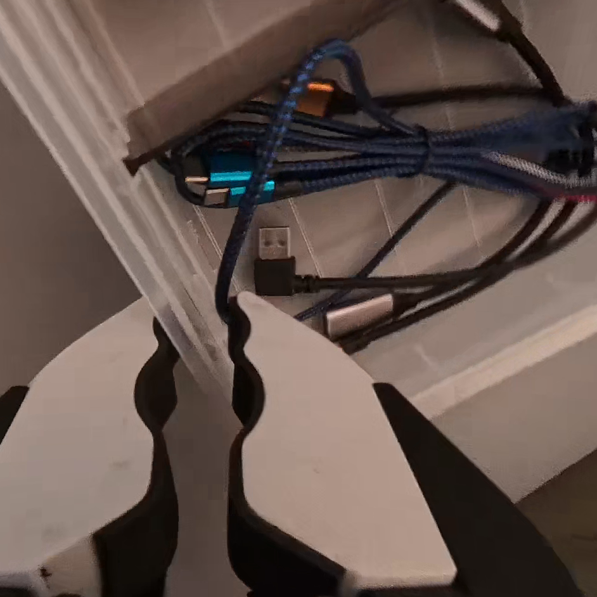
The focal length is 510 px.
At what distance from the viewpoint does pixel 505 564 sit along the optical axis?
0.225 ft

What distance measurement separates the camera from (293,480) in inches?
2.97

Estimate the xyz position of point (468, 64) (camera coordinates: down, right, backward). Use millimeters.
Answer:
(-86, 59, -213)

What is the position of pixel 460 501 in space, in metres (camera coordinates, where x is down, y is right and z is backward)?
(0.029, 0.022, -0.076)

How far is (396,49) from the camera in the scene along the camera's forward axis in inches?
7.88

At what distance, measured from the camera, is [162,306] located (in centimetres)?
11.1

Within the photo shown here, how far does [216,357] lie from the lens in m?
0.127

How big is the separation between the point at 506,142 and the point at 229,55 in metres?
0.105

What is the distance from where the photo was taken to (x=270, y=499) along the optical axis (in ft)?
0.235

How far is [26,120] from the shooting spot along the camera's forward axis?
0.530ft

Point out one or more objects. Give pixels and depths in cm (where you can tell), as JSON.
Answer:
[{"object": "black USB plug", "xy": [275, 251], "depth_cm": 20.4}, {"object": "clear plastic bin", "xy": [522, 304]}]

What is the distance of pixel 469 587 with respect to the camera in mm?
65
